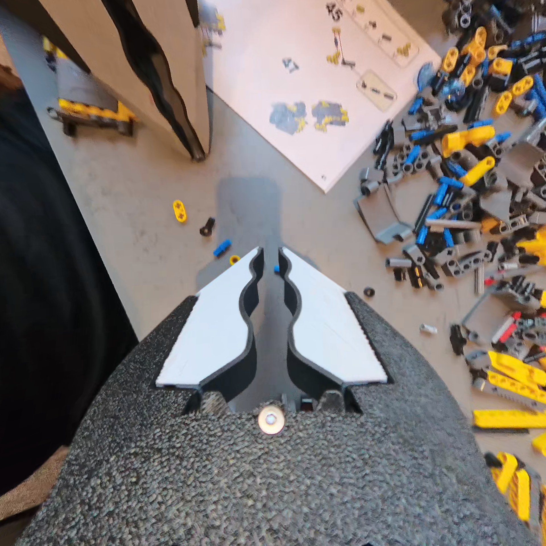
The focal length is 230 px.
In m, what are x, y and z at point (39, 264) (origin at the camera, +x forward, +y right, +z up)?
(0.178, -0.181, 0.006)

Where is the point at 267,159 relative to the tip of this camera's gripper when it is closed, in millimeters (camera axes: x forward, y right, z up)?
(20, -4, 71)

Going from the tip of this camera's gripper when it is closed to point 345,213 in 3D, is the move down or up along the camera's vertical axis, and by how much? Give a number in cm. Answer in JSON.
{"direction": "up", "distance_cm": 3.1}

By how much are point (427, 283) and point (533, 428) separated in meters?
0.147

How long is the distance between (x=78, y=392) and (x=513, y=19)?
456 mm

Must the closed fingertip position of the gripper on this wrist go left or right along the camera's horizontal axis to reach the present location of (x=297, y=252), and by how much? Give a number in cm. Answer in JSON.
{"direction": "right", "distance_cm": 1.9}

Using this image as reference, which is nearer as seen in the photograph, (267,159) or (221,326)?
(221,326)

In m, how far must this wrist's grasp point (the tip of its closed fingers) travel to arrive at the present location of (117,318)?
0.187

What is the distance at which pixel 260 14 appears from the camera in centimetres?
16.3

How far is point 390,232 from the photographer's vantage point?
169mm

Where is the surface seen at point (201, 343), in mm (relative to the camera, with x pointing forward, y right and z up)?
(74, -23, -23)

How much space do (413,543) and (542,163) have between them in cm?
24.6

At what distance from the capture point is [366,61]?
0.549ft

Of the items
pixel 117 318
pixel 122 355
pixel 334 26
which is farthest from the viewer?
pixel 122 355

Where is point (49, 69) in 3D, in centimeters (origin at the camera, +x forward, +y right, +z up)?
(16.9, -16.4, 15.0)

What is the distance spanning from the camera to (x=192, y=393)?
6.1 cm

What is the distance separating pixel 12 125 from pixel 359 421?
0.404 metres

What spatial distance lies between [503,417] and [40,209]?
403mm

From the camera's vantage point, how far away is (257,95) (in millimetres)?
169

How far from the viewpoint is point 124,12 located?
15.2 cm

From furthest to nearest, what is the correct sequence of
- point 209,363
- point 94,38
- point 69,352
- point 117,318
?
point 117,318 > point 69,352 > point 94,38 > point 209,363

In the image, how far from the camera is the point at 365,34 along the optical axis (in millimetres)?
166

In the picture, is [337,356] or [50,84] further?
[50,84]

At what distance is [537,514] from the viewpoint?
0.180 metres

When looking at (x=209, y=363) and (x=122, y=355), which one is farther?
(x=122, y=355)

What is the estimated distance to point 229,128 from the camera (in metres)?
0.171

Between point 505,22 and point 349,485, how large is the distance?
0.946 ft
